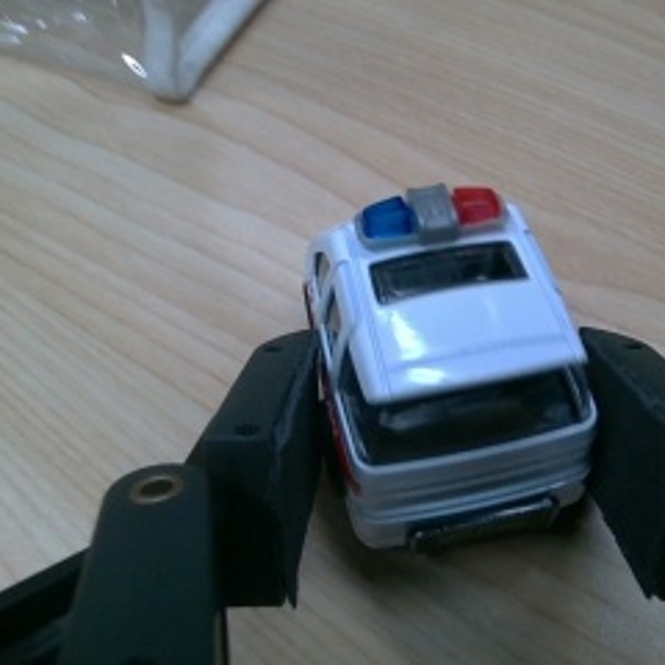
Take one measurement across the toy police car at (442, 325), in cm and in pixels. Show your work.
Actual span ≈ 4.8 cm
Opposite edges: (415, 188), (483, 525)
Span in the image = √((483 - 415)² + (525 - 188)²) = 344 px
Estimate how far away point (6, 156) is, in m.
0.154
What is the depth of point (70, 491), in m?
0.108
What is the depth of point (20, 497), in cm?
10.7
